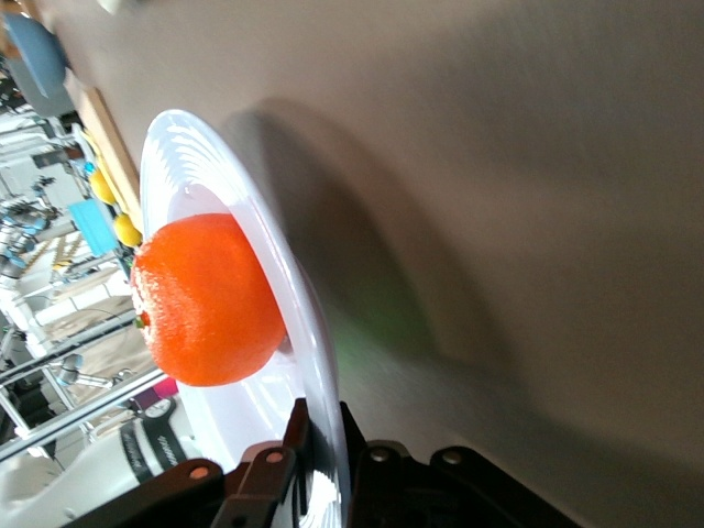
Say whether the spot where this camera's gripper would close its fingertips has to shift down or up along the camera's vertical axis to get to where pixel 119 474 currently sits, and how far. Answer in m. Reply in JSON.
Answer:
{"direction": "down", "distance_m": 0.238}

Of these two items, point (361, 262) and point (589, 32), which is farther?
point (361, 262)

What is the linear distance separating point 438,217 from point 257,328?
0.09 meters

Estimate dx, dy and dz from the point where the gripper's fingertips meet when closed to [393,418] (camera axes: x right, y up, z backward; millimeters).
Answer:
(29, -12, -35)

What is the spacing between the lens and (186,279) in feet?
0.51

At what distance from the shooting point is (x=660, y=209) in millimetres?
69

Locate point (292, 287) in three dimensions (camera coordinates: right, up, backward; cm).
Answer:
(-1.7, -0.6, -11.6)

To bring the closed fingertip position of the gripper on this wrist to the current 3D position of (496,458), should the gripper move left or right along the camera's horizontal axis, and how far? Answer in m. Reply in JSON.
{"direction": "right", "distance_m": 0.059}

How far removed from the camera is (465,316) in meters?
0.12

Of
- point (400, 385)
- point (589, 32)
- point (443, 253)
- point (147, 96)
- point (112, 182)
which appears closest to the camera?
point (589, 32)

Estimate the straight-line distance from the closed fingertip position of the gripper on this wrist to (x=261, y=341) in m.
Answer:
0.04

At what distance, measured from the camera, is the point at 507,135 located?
8.7cm

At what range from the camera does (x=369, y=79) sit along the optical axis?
0.11 m

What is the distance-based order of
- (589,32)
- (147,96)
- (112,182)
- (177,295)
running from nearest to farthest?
(589,32), (177,295), (147,96), (112,182)

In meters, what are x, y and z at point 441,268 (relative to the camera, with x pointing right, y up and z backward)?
(0.025, -0.001, -0.123)

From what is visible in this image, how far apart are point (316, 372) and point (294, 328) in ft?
0.05

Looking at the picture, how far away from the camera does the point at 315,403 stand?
121 millimetres

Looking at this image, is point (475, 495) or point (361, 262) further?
point (361, 262)

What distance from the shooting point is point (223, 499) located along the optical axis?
0.350 feet

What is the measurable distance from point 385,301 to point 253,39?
4.35 inches

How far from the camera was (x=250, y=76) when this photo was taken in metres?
0.17

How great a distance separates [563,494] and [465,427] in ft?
0.12

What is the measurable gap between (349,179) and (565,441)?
0.330 ft

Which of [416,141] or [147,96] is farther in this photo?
[147,96]

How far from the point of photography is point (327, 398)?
0.382 ft

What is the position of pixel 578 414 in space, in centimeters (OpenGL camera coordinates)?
(5.5, -3.6, -10.3)
